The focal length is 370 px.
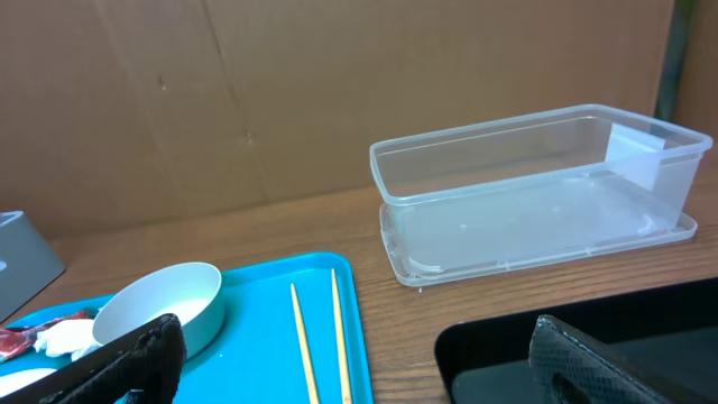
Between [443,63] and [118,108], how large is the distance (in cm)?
50.7

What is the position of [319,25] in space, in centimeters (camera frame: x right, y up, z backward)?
(-5.2, 25.2, -52.0)

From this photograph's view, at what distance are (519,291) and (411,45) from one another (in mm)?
377

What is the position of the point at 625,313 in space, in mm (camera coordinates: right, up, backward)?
(203, -85, -271)

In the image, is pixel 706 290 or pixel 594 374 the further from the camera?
pixel 706 290

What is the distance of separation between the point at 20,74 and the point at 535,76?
77.8 cm

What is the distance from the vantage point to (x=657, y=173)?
344mm

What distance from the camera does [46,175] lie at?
60.7 cm

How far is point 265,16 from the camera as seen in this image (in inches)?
20.16

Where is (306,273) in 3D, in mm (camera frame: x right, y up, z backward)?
(-58, -87, -434)

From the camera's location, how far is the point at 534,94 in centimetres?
58.1

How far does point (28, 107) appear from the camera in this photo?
554mm

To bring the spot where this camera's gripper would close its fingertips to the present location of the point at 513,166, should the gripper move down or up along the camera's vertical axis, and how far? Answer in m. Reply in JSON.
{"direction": "up", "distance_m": 0.083}

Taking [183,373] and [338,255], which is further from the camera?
[338,255]

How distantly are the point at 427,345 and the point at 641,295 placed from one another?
0.542 feet

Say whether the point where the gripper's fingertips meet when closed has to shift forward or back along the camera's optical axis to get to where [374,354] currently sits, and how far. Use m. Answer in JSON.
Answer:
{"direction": "forward", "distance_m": 0.219}

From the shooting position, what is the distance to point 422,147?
1.585 feet

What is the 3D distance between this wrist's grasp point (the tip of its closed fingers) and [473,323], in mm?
203

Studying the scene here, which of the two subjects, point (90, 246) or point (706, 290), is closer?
point (706, 290)

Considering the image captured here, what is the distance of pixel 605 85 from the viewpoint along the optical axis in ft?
1.901

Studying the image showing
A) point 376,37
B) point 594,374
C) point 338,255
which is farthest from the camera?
point 376,37

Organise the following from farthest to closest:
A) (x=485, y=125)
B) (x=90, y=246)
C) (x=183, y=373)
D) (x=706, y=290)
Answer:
1. (x=90, y=246)
2. (x=485, y=125)
3. (x=183, y=373)
4. (x=706, y=290)

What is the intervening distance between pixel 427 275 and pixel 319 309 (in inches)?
4.68

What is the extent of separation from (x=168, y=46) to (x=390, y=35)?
1.060 ft

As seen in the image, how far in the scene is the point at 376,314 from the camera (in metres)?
0.357

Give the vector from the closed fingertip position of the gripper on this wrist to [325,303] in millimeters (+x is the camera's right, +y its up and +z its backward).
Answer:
(-31, -72, -282)

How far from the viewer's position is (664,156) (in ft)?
1.089
